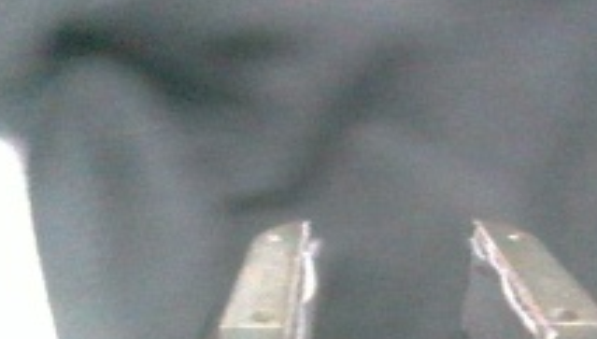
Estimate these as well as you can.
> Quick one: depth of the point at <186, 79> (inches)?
7.2 in
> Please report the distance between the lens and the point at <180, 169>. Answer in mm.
172 mm
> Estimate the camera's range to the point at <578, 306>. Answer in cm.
7.5 cm
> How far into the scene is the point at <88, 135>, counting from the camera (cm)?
17.4 cm
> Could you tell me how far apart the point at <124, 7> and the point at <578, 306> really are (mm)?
152 mm
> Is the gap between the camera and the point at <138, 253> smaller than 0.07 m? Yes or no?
no
